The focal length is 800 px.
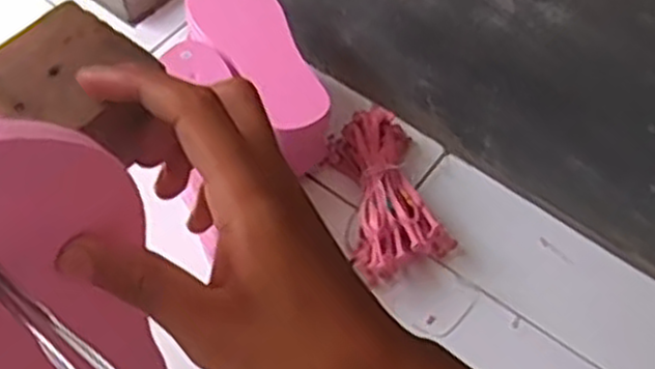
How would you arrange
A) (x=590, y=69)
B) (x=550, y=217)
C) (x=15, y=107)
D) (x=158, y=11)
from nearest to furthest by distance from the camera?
(x=15, y=107) → (x=590, y=69) → (x=550, y=217) → (x=158, y=11)

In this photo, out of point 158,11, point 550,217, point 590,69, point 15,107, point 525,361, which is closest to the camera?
point 15,107

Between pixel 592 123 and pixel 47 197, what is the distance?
24.87 inches

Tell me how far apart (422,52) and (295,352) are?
0.666 m

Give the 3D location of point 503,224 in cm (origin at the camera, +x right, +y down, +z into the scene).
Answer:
(20.3, 4.6, 91.8)

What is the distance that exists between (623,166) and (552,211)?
0.435 ft

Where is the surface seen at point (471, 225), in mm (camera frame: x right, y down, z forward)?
(166, 47, 918)

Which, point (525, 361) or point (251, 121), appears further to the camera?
point (525, 361)

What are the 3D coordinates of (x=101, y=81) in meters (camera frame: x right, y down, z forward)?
(-0.080, -0.036, 0.284)

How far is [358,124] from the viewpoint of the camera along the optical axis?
0.923 m

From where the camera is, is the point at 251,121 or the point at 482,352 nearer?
the point at 251,121

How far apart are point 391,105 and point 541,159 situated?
21.1 centimetres

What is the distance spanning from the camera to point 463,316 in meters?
0.860

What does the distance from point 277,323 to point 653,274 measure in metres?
0.706

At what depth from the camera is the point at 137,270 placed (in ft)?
0.937

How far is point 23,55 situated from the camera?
30.5cm

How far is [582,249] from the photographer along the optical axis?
894mm

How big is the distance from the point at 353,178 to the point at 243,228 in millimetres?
653

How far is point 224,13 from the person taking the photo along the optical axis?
89.3 cm

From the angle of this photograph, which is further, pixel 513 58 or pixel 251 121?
pixel 513 58

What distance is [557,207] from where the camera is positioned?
2.973ft

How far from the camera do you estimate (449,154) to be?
970mm

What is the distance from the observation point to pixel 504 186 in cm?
93.6
